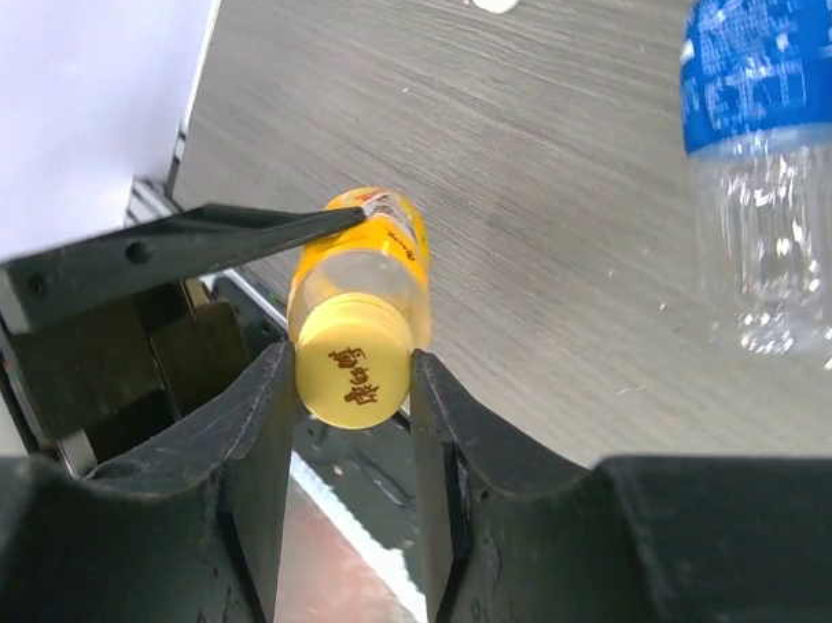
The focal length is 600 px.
Measured only along the gripper's pointing direction, how far away from the fingertips is the blue label at pixel x=770, y=52 in millimeters? Return JSON. -> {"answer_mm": 153}
Is the gripper currently to the right of the blue label at pixel x=770, y=52, so that it must move left? Return JSON. -> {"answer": false}
What distance lies between the yellow cap at pixel x=354, y=342 and the tips of the gripper in millimeters? Return JSON. -> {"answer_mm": 11}
